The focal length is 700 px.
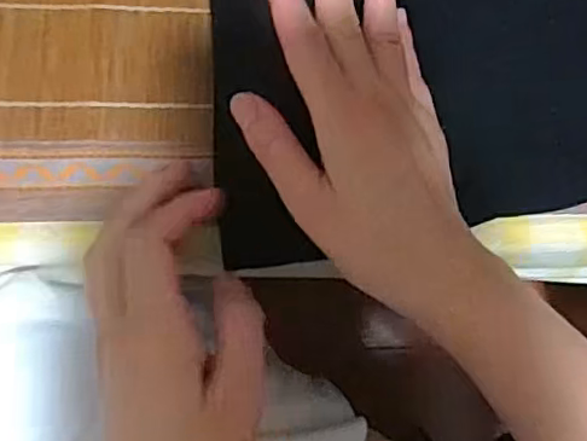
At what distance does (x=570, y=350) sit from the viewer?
27.7cm

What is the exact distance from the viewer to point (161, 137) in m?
0.339

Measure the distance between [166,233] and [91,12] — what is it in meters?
0.127

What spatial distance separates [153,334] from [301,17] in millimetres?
142

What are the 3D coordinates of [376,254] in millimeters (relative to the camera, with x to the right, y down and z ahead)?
(33, 13, 280)

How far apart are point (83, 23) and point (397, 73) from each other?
0.154 meters

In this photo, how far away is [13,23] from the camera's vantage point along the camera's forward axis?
340 millimetres

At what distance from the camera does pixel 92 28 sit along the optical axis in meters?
0.342

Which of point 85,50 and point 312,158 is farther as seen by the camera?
point 85,50

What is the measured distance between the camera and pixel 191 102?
0.341 m

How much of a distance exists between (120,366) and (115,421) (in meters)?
0.020

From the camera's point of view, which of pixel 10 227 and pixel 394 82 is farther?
pixel 10 227

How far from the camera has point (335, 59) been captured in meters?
0.292

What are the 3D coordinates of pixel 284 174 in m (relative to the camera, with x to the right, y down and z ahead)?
(-0.003, -0.020, 0.294)

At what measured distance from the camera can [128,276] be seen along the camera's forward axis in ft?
0.945

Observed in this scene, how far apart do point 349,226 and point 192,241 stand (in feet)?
0.268

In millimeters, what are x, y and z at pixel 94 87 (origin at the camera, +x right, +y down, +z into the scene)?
(-94, -64, 338)

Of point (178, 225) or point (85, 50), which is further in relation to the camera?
point (85, 50)

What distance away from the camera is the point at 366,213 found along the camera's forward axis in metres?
0.280

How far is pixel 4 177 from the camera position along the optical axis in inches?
12.97
